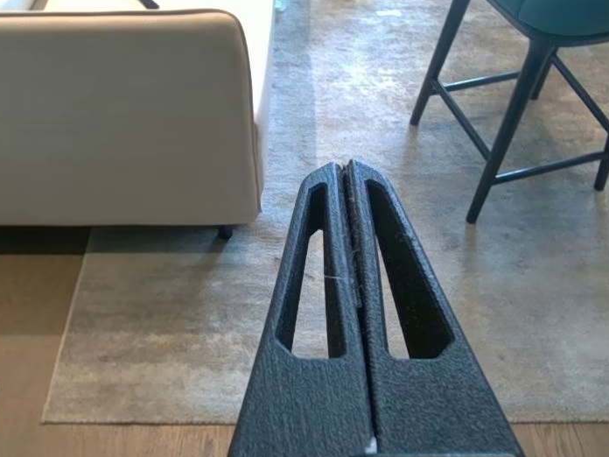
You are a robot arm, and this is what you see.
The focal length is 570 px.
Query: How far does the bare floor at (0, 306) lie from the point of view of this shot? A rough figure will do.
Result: 128 cm.
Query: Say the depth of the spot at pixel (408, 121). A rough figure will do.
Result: Estimated at 162 cm.
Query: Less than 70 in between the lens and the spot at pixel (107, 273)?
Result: Yes
